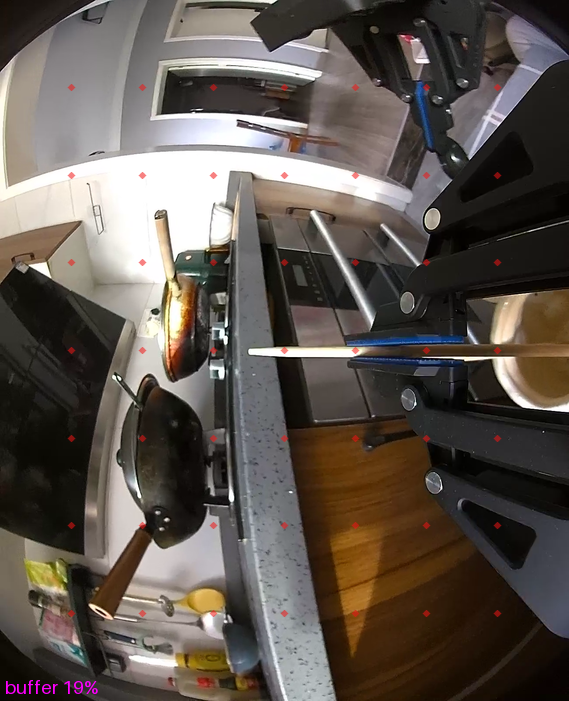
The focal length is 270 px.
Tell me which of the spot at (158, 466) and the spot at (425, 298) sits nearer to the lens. the spot at (425, 298)
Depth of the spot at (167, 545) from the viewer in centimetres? 36.9 cm
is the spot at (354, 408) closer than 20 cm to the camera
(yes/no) no
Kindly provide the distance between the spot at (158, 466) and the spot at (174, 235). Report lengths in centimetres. 103.4 cm
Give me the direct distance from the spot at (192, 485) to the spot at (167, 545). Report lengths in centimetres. 14.8 cm
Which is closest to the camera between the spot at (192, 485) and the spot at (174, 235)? the spot at (192, 485)
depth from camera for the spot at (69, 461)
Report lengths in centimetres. 52.4 cm
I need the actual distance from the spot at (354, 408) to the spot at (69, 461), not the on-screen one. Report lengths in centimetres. 76.9 cm
